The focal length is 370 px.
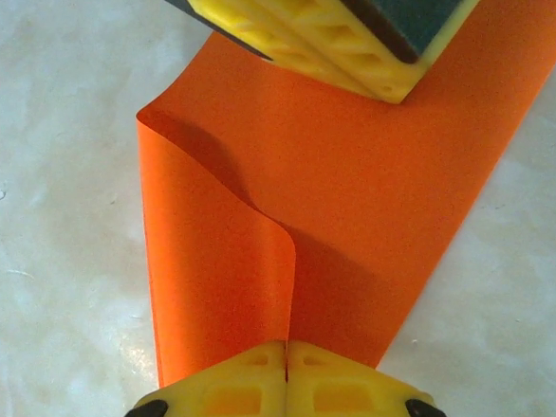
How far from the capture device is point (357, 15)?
2.42 inches

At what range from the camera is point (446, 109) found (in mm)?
99

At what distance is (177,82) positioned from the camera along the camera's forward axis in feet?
0.414

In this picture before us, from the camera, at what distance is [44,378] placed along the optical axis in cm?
11.1

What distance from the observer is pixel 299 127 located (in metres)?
0.108

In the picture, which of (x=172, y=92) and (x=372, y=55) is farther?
(x=172, y=92)

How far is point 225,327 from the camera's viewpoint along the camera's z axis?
0.328ft

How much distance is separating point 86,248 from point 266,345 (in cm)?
7.0

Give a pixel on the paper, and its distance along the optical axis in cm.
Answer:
(377, 198), 9.8 cm

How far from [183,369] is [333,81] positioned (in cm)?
8.8

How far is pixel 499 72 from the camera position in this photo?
99 mm

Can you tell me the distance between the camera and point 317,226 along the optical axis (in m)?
0.100

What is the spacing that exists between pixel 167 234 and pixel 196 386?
51 millimetres

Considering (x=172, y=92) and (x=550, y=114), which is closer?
(x=550, y=114)

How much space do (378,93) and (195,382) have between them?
0.263ft

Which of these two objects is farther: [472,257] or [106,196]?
[106,196]

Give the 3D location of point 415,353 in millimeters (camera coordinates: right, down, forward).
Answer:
(33, 36, 89)

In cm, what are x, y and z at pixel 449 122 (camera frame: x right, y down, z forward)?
(4.5, -2.3, 9.8)
